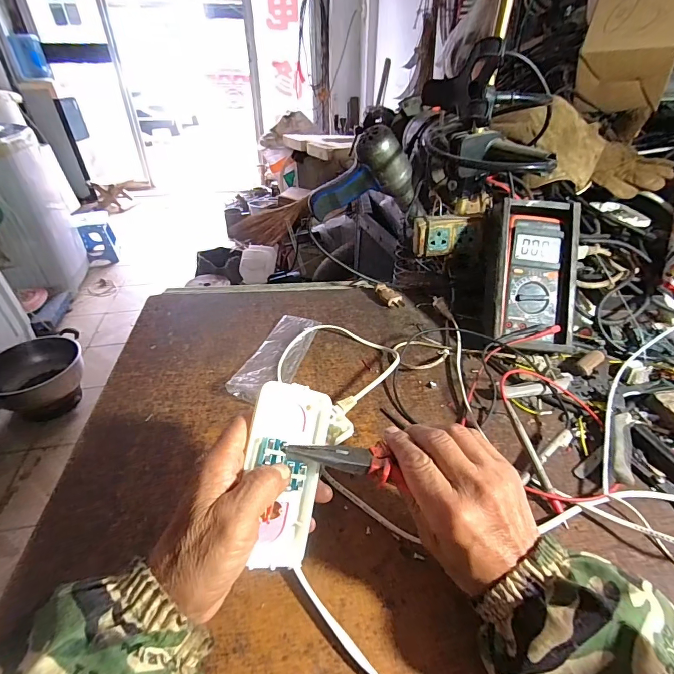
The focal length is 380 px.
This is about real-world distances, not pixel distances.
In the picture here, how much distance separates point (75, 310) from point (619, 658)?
7.737ft

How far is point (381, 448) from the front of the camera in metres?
0.302

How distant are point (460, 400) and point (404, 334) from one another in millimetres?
141

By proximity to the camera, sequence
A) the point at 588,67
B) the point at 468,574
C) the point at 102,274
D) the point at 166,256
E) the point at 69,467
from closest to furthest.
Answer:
the point at 468,574, the point at 69,467, the point at 588,67, the point at 102,274, the point at 166,256

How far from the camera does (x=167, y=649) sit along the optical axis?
0.671 feet

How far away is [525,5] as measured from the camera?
1164 mm

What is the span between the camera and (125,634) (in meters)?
0.196

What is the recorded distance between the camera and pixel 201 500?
0.233 meters

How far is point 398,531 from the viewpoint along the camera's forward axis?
1.101 ft

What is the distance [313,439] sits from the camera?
312 millimetres

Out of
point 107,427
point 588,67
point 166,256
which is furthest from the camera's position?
point 166,256

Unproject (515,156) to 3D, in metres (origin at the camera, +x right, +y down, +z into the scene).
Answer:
(0.241, -0.243, 0.519)

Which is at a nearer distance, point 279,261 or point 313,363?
point 313,363

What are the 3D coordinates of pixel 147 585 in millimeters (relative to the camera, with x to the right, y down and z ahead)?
(-105, 137, 213)

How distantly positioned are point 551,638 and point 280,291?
564mm

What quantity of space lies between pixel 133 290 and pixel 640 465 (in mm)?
2389

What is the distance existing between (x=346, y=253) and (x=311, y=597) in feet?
5.442

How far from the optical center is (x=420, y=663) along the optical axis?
269 millimetres

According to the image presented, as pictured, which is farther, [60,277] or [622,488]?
[60,277]

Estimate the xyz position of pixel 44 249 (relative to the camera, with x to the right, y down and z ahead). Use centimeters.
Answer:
(-145.9, -43.9, 191.9)

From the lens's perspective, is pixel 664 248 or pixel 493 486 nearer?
pixel 493 486

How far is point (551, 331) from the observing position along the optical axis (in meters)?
0.524

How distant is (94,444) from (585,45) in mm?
994
